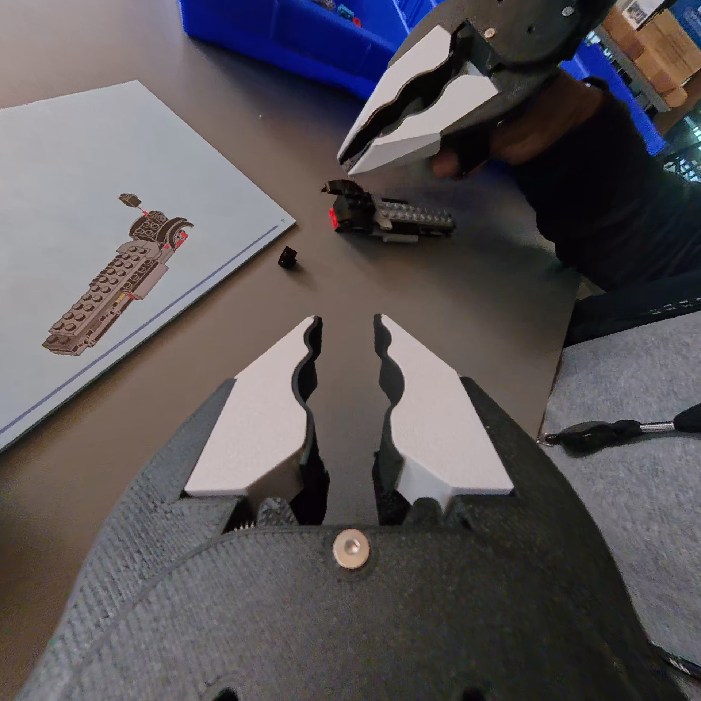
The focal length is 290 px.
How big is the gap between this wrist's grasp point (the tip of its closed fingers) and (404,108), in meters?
0.172

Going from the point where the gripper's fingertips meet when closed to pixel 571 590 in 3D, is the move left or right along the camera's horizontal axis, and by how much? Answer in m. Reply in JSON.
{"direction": "right", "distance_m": 0.036}

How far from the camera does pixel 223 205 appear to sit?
0.594 ft

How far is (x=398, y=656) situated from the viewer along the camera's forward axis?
40 millimetres

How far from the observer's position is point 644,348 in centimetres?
23.0

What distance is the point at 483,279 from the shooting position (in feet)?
0.936

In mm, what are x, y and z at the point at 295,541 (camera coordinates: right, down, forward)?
(-10, 33, 51)

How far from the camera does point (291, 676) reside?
3.8 cm

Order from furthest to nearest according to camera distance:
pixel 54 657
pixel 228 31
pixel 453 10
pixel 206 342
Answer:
pixel 228 31
pixel 453 10
pixel 206 342
pixel 54 657

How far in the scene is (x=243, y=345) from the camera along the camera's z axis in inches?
6.20

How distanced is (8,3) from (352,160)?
0.680 feet

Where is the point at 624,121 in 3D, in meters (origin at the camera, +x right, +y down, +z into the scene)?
(0.217, -0.182, 0.233)

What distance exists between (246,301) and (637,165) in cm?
33.8

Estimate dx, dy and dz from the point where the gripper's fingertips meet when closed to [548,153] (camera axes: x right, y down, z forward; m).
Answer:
(0.167, -0.150, 0.096)

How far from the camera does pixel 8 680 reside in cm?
8.9

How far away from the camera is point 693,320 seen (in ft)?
0.719

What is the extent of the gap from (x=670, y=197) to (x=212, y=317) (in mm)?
391

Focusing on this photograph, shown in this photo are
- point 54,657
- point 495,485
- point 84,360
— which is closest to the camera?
point 54,657

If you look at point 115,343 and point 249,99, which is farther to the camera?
point 249,99

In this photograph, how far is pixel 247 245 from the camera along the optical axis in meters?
0.178

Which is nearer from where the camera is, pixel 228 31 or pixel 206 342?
pixel 206 342

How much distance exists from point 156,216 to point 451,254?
0.231m

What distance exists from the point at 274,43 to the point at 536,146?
0.712ft

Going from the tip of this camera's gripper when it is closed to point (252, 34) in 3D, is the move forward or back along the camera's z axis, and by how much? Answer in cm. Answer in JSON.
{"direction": "forward", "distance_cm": 6.5}

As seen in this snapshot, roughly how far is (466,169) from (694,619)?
286mm

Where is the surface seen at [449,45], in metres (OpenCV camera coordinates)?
(0.064, -0.198, 0.191)

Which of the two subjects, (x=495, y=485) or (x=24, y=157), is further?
(x=24, y=157)
